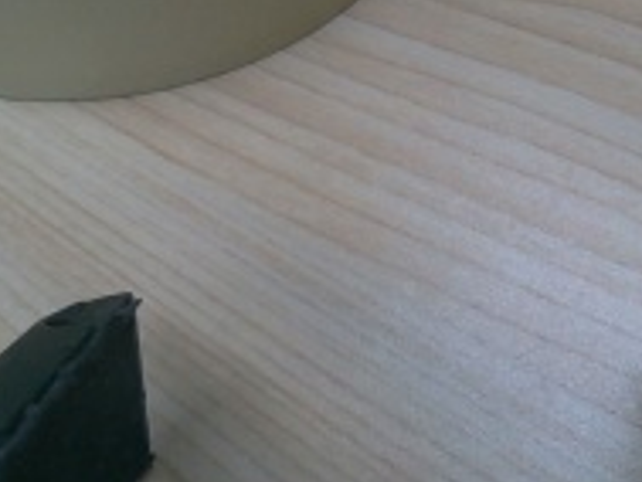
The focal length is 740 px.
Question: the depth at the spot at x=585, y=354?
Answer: Close to 0.106 m.

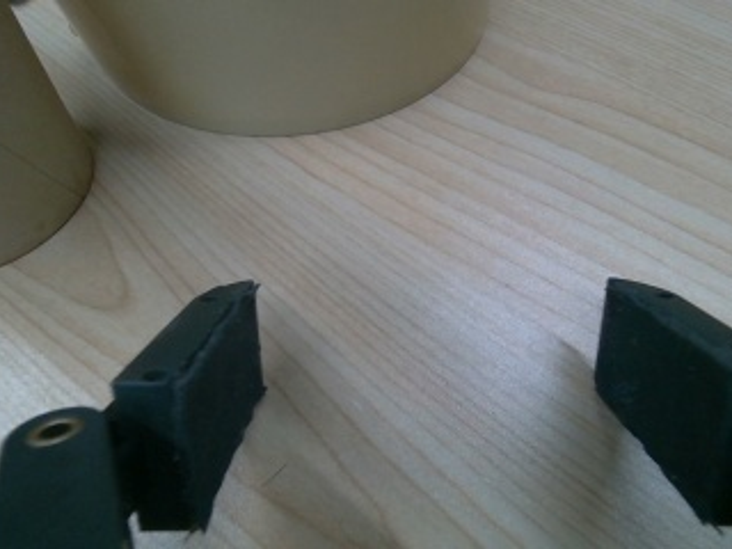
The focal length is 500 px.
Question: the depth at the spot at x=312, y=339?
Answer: Close to 0.110 m.

